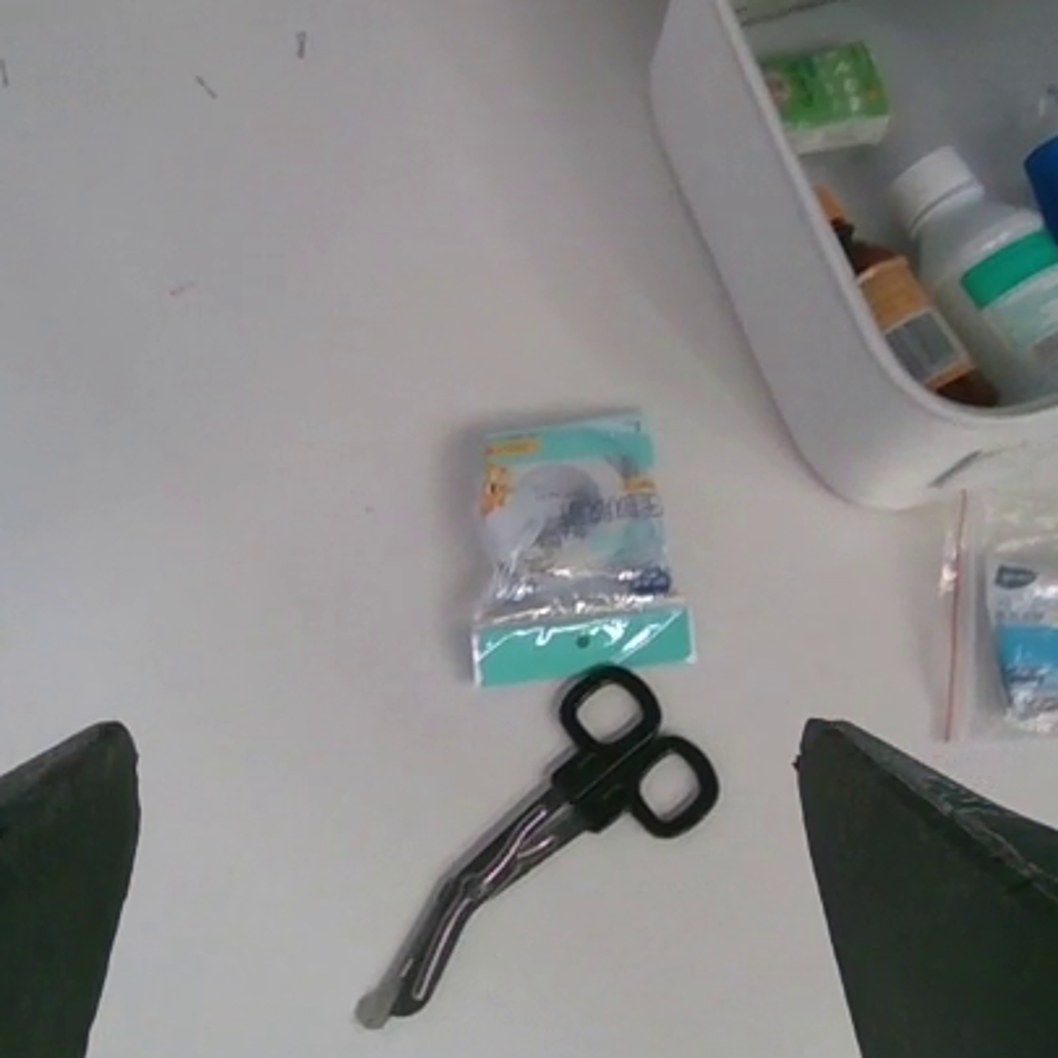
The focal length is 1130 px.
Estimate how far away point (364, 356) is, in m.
0.422
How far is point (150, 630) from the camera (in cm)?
39.7
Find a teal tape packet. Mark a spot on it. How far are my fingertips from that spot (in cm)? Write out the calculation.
Where the fingertips would meet: pixel (468, 749), depth ~ 14.9 cm
Teal tape packet: pixel (578, 609), depth ~ 39.1 cm
Forward = object depth - fingertip depth = 39.1 - 14.9 = 24.2 cm
Right of the fingertips ~ 3.5 cm
Down from the fingertips ~ -2.0 cm
Distance = sqrt(forward**2 + right**2 + down**2) = sqrt(24.2**2 + 3.5**2 + (-2.0)**2) = 24.5 cm
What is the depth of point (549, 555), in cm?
38.9
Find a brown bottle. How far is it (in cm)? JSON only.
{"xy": [926, 346], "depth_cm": 37.3}
